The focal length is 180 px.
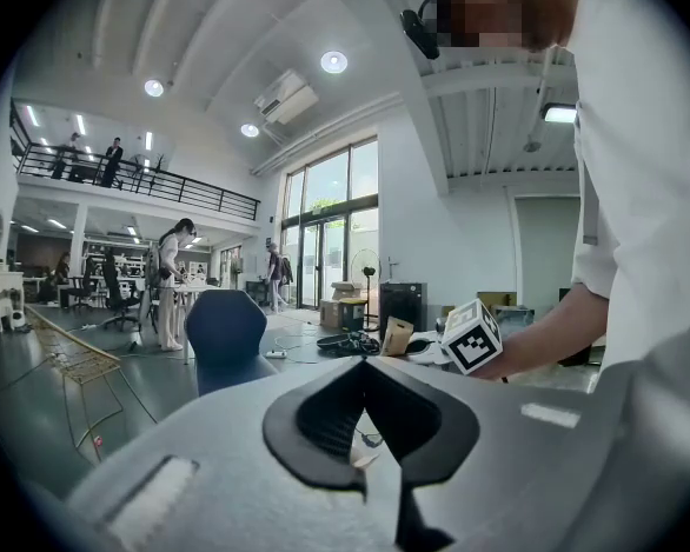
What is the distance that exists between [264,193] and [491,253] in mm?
6830

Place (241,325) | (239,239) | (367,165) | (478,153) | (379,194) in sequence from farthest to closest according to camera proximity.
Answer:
(239,239), (367,165), (379,194), (478,153), (241,325)

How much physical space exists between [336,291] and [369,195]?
7.211 ft

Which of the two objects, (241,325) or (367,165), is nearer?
(241,325)

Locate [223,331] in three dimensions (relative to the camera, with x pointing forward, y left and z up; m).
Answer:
(0.857, 0.668, -0.304)

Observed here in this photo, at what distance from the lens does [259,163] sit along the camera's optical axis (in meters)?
5.467

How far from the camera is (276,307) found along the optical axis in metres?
4.652

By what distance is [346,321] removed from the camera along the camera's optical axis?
2.932 metres

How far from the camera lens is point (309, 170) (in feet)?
16.340

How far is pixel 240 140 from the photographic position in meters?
4.602

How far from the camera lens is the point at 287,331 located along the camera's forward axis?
113.99 inches

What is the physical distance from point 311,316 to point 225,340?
3.204 metres

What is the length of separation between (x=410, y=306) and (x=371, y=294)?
130.7cm

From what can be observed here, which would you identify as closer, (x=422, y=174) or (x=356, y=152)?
(x=422, y=174)

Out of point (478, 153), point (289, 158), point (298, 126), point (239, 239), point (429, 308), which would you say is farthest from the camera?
point (239, 239)

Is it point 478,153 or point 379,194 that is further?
point 379,194

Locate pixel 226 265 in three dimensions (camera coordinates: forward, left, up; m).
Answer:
(6.126, 4.507, 0.375)

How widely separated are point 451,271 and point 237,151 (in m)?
7.206

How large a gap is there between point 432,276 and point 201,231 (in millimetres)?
7098

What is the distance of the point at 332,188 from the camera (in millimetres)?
4368

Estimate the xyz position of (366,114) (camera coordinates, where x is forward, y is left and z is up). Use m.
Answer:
(3.243, -0.447, 3.797)

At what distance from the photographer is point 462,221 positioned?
2.488m

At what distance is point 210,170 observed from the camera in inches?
169.21
